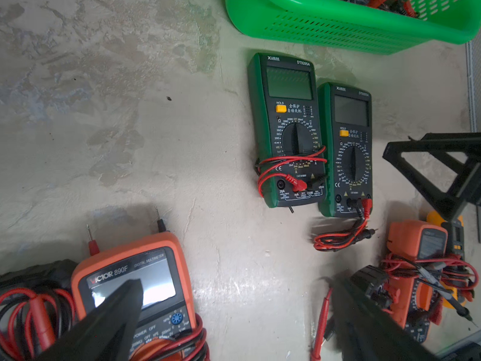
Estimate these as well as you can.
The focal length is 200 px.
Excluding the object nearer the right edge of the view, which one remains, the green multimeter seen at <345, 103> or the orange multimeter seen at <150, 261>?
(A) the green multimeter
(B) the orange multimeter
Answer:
B
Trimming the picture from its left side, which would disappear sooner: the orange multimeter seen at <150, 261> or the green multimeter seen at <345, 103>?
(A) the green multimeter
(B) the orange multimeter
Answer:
B
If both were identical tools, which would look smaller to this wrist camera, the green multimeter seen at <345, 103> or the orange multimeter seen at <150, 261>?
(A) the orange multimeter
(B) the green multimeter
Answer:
B
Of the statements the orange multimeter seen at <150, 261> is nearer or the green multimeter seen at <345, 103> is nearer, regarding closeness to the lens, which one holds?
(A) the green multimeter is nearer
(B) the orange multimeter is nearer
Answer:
B
